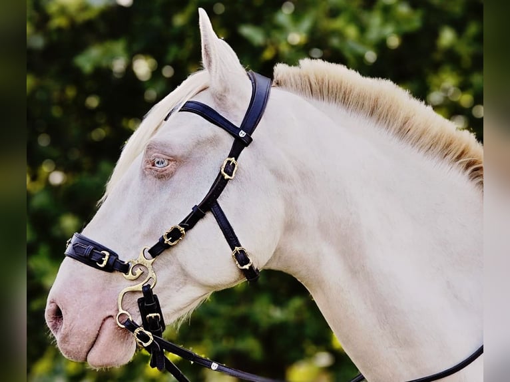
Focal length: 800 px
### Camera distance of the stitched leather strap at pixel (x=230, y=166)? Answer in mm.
Maybe 1386 mm.

